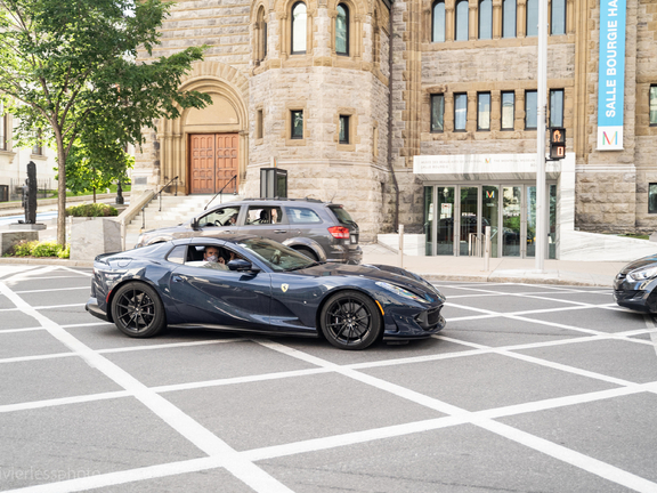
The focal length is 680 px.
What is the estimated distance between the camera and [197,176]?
30614 mm

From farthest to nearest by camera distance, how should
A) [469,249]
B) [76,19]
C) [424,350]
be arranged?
1. [469,249]
2. [76,19]
3. [424,350]

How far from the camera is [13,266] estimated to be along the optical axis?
1865 cm

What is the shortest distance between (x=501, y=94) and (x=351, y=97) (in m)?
6.81

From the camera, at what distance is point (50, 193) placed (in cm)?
5633

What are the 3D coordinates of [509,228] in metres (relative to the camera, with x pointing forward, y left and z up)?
(26.13, -6.98, 0.68)

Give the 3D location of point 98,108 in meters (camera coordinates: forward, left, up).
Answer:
(20.16, 6.83, 4.08)

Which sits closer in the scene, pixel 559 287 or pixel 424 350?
pixel 424 350

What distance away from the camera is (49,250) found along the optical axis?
66.0 ft

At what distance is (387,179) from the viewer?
2788cm

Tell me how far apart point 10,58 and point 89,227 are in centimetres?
555

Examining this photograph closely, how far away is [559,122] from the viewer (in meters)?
27.4

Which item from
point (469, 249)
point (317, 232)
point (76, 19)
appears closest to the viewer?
point (317, 232)

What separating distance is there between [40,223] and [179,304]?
88.2 ft

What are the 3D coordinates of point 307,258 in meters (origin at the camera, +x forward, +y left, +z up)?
(8.99, 0.28, -0.16)

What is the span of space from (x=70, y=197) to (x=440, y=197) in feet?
111

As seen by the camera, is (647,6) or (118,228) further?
(647,6)

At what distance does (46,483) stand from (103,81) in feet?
56.5

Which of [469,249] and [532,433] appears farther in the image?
[469,249]

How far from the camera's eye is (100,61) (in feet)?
64.6

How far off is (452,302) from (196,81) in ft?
70.4

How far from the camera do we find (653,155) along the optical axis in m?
26.8

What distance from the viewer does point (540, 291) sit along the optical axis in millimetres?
13821
